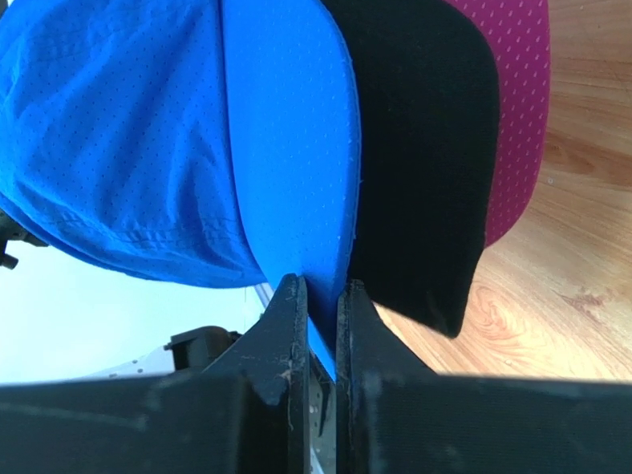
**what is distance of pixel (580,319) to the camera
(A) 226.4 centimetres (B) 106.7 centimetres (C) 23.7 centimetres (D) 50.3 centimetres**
(C) 23.7 centimetres

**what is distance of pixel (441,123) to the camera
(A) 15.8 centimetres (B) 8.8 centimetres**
(A) 15.8 centimetres

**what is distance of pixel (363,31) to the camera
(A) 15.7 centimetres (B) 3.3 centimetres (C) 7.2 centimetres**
(A) 15.7 centimetres

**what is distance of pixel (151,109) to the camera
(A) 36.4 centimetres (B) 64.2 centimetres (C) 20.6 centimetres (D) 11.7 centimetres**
(C) 20.6 centimetres

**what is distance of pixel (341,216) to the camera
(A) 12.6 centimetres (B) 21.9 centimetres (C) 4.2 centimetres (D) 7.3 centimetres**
(A) 12.6 centimetres

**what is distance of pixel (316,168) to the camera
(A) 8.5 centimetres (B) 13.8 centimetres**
(B) 13.8 centimetres

